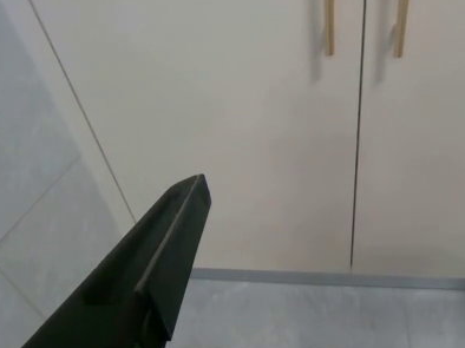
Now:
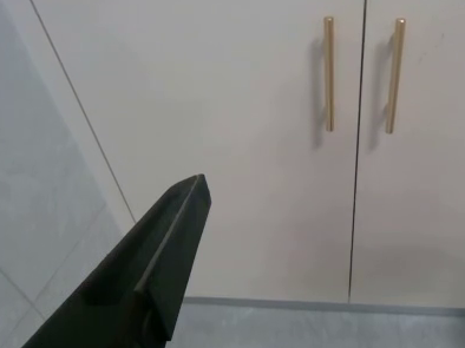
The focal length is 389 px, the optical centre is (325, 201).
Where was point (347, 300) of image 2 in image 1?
[349, 270]
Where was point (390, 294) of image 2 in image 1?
[395, 260]
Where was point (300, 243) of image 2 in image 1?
[297, 198]
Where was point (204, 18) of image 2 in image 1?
out of view
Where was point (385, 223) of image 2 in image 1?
[392, 173]
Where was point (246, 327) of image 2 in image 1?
[239, 302]
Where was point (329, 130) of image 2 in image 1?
[329, 52]
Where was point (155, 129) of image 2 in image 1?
[129, 55]
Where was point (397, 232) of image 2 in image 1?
[405, 184]
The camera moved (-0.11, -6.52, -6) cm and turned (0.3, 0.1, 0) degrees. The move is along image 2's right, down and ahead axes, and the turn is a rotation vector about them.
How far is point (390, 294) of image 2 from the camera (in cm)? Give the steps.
Same point in image 1: (395, 260)
Lens distortion: small
Corrected for the turn = (395, 260) rotated by (-0.3, -0.1, 0) degrees = (394, 262)
Parallax in y = 262 - 294 = -32 px
Pixels from centre = 262 - 201 = 61 px
Depth = (focal length * move down - pixels from centre * move ahead) / parallax = (389 * (-6.52) - 61 * (-6)) / (-32) = (-2536.28 - (-366)) / (-32) = -2170.28 / (-32) = 67.8 cm
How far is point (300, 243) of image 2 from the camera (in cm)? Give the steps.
Same point in image 1: (297, 198)
Lens distortion: small
Corrected for the turn = (297, 198) rotated by (-0.3, -0.1, 0) degrees = (296, 200)
Parallax in y = 200 - 243 = -43 px
Pixels from centre = 200 - 201 = -1 px
Depth = (focal length * move down - pixels from centre * move ahead) / parallax = (389 * (-6.52) - (-1) * (-6)) / (-43) = (-2536.28 - 6) / (-43) = -2542.28 / (-43) = 59.1 cm
